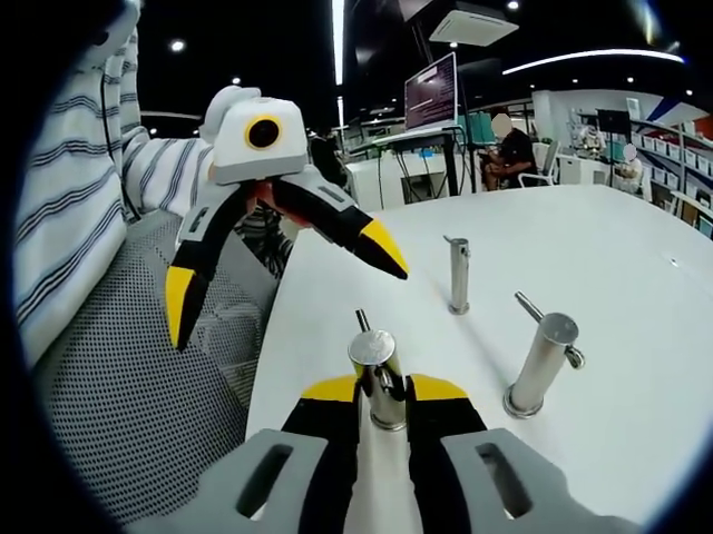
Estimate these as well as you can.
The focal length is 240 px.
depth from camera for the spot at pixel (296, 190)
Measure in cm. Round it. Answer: Roughly 18 cm.
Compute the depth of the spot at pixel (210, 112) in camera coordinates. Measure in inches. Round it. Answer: It's 5 in away.
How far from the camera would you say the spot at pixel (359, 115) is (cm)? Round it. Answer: About 460 cm from the camera.
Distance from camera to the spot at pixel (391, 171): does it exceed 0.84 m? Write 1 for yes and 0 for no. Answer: 1
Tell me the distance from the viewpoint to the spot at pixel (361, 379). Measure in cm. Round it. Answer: Maybe 9 cm.
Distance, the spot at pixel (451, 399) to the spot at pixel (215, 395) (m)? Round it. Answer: They're about 0.18 m apart.
